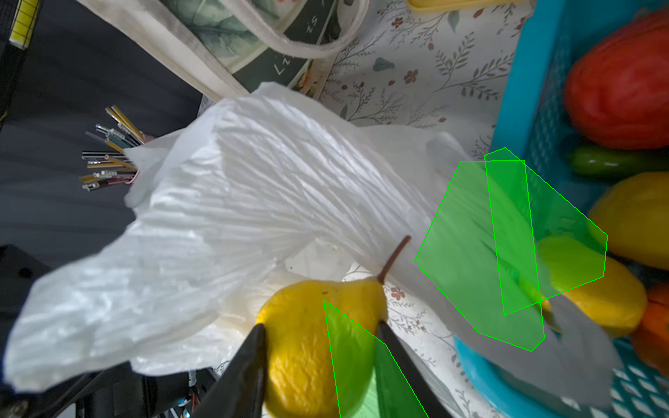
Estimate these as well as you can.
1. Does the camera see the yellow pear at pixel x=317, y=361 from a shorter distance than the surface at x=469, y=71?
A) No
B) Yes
B
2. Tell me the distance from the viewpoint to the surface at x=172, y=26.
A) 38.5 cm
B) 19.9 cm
B
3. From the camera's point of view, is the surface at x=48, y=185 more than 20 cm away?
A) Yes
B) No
A
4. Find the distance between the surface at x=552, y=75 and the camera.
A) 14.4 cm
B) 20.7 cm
A
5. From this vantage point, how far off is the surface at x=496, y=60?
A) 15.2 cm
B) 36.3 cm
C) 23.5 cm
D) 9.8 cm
C
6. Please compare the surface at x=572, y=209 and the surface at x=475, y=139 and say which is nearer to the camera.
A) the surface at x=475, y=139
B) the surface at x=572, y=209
B
